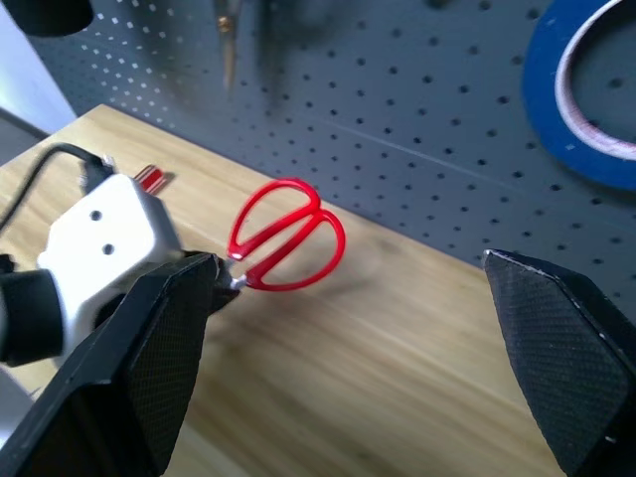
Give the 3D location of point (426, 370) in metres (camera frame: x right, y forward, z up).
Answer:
(0.090, 0.301, -0.103)

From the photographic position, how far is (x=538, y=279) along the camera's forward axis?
0.080 m

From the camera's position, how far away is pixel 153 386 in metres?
0.067

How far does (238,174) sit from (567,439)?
0.414 meters

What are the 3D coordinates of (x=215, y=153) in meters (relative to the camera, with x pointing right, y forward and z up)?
(-0.116, 0.477, 0.102)

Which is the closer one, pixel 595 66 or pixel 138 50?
pixel 595 66

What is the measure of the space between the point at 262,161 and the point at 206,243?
13.0cm

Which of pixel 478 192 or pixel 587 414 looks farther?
pixel 478 192

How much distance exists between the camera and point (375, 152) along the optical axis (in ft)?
1.166

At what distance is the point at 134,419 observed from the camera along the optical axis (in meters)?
0.062

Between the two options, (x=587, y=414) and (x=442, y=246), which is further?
(x=442, y=246)

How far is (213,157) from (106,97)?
24.1cm

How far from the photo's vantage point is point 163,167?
0.470 m

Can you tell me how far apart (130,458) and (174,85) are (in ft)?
1.544

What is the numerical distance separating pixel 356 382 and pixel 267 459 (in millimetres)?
84

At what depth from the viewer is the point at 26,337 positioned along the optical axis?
177mm

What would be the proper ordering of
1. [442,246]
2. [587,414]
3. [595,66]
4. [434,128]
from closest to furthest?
[587,414] → [595,66] → [434,128] → [442,246]

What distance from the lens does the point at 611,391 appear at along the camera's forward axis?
0.198 feet

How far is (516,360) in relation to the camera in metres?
0.088

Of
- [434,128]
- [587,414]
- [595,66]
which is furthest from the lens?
[434,128]

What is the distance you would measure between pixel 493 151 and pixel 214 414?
0.940 ft

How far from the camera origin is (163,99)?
19.57 inches

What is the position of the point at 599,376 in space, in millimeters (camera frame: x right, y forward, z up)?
(47, 63, -23)
